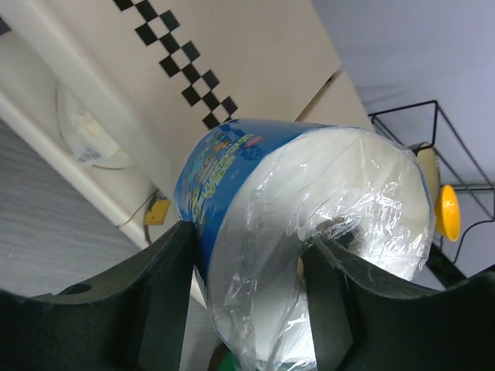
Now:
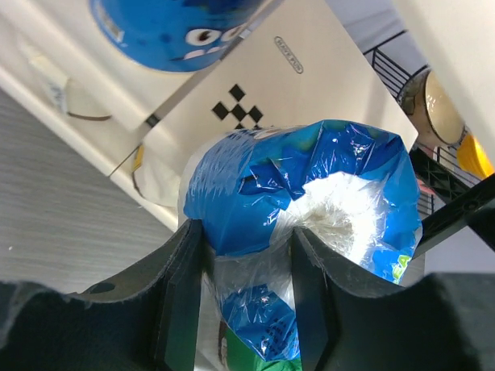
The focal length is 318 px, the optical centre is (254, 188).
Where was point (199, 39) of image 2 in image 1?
hidden
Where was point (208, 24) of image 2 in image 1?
hidden
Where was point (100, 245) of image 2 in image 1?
hidden
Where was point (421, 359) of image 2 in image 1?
on the gripper
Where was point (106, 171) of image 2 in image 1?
[117, 221]
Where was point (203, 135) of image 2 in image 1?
hidden
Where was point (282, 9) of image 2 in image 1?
[327, 101]
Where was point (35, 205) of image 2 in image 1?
[38, 256]
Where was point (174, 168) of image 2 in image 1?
hidden
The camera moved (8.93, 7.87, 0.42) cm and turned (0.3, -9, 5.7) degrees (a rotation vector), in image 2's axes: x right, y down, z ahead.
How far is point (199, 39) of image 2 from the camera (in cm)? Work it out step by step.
In image 1: hidden, so can't triangulate
Depth ≈ 20.3 cm
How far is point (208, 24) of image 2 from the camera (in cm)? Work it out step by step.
In image 1: hidden, so can't triangulate
Depth ≈ 18.9 cm
